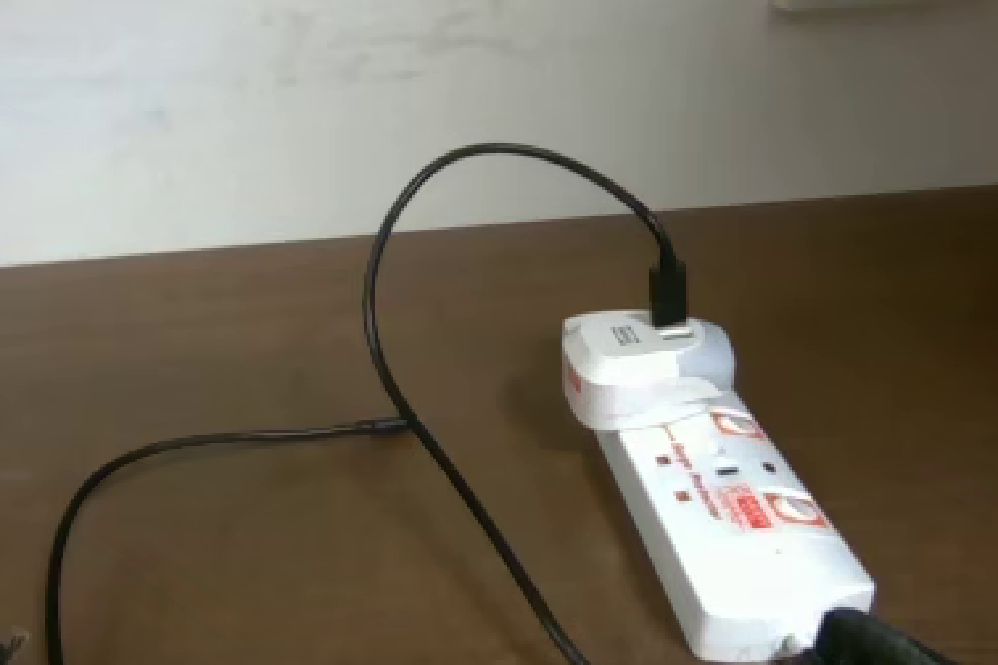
Query: how far in front of the tool tip is the white adapter located at [756, 560], along the approach
Use millimetres. Answer in a sentence.
Result: The forward offset of the white adapter located at [756, 560] from the gripper's fingertips along the gripper's axis is 168 millimeters.
Query: Tell me whether the white adapter located at [756, 560] is left or right of the end effector. Answer in a sentence.
Result: Aligning the TCP with the white adapter located at [756, 560] requires a shift to the right.
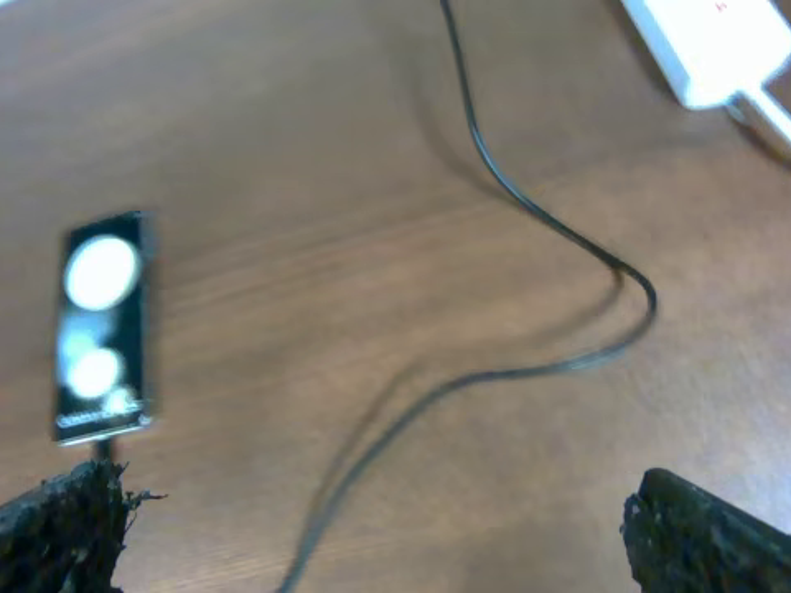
Query: how far in front of the tool tip is the white adapter located at [722, 42], along the approach
Use millimetres. Answer in a sentence.
Result: The forward offset of the white adapter located at [722, 42] from the gripper's fingertips along the gripper's axis is 281 millimeters.
Query: Tell me whether the white adapter located at [722, 42] is left or right of the end effector. Answer in a sentence.
Result: Aligning the TCP with the white adapter located at [722, 42] requires a shift to the right.
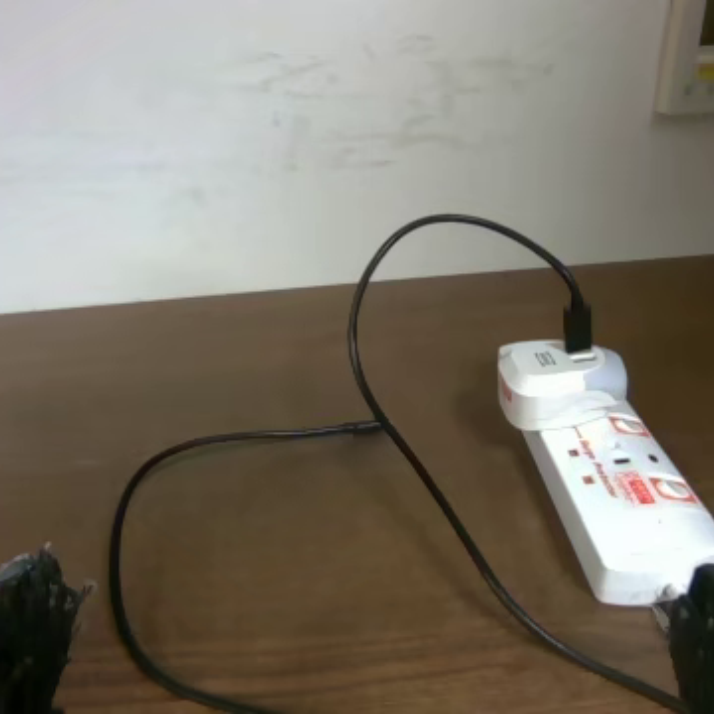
Query: how far in front of the tool tip is the white adapter located at [643, 528], along the approach
Use millimetres. Answer in a sentence.
Result: The forward offset of the white adapter located at [643, 528] from the gripper's fingertips along the gripper's axis is 168 millimeters.
Query: Tell me whether the white adapter located at [643, 528] is left or right of the end effector. Answer in a sentence.
Result: Aligning the TCP with the white adapter located at [643, 528] requires a shift to the right.
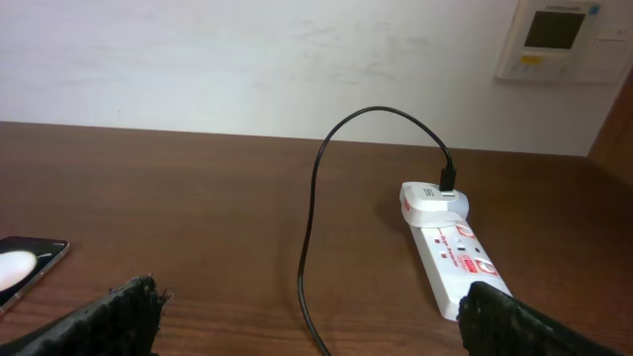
Query: how far in front of the tool tip is the white adapter located at [456, 260], along the approach
Use millimetres. Answer in a sentence.
Result: The forward offset of the white adapter located at [456, 260] from the gripper's fingertips along the gripper's axis is 185 millimeters.
Query: Tell me whether the white adapter located at [456, 260] is left or right of the end effector. Answer in a sentence.
Result: Aligning the TCP with the white adapter located at [456, 260] requires a shift to the right.
